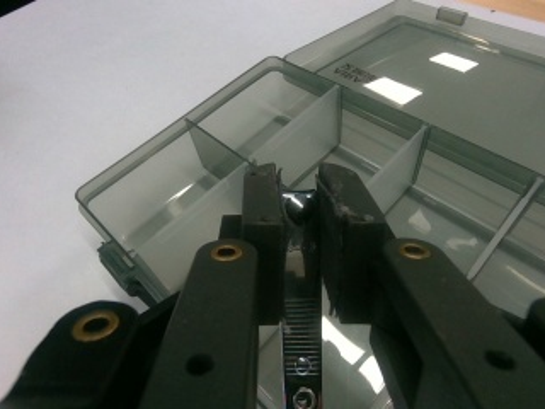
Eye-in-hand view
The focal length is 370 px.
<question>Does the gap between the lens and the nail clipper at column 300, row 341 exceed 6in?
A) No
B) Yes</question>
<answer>A) No</answer>
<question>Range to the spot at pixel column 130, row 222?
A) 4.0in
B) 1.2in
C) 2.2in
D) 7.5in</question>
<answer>D) 7.5in</answer>
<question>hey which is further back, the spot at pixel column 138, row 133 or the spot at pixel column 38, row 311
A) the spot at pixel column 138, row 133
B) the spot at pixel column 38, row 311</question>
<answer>A) the spot at pixel column 138, row 133</answer>
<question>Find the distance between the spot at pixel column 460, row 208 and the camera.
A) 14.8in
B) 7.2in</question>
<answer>B) 7.2in</answer>
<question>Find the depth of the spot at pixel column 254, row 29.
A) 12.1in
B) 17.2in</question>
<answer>A) 12.1in</answer>
